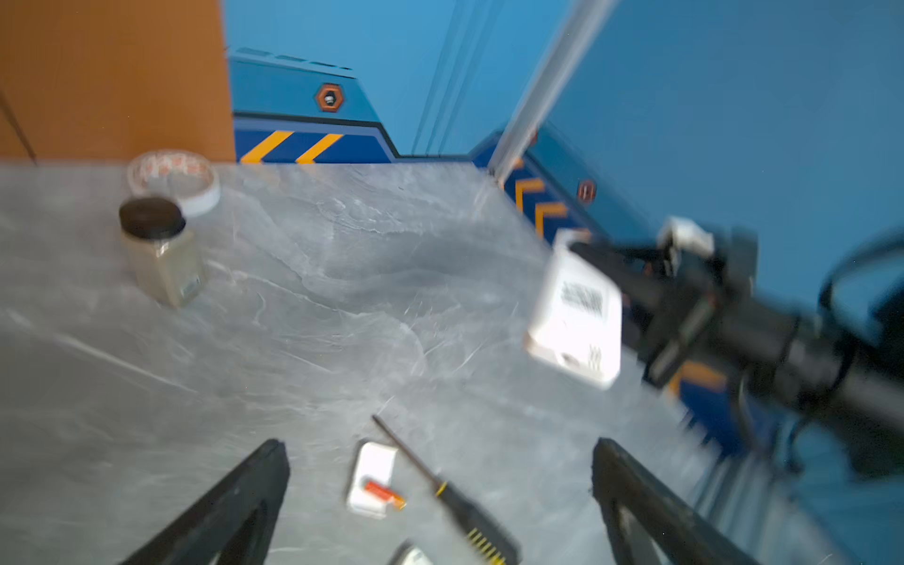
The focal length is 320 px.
[request] Shove the bottle at (158,240) away from the orange-red battery at (384,493): does it go left or right in this picture?
[reply] Left.
[request] If the orange-red battery at (384,493) were removed, would the number of items to the left of the gripper, from the camera's view, go down?
[reply] Yes.
[request] A graduated filter darkens the photo progressively toward its bottom edge. Which of the bottle at (158,240) or the orange-red battery at (384,493) gets darkened more?
[reply] The orange-red battery.
[request] If a printer prints this photo starting from its bottom edge, which of the bottle at (158,240) or the orange-red battery at (384,493) gets printed first?
[reply] The orange-red battery.
